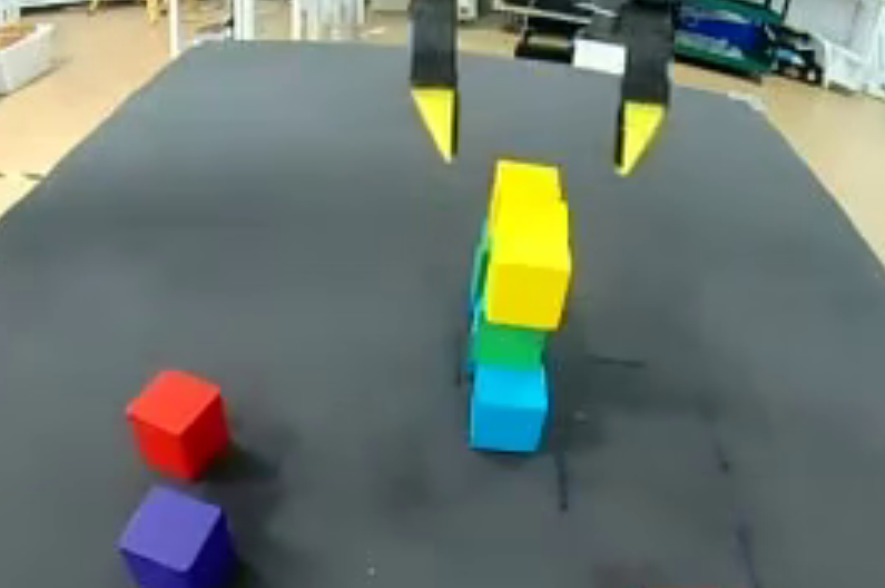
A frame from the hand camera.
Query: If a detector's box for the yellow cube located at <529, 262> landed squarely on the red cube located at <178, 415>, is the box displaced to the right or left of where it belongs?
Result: left
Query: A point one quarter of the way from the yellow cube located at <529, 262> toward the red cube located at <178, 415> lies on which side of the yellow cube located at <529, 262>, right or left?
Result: left
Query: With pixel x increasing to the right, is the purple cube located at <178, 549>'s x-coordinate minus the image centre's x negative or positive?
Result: negative
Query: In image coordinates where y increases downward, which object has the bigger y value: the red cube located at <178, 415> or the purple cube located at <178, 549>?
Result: the purple cube
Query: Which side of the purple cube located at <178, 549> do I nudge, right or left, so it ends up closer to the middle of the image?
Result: left
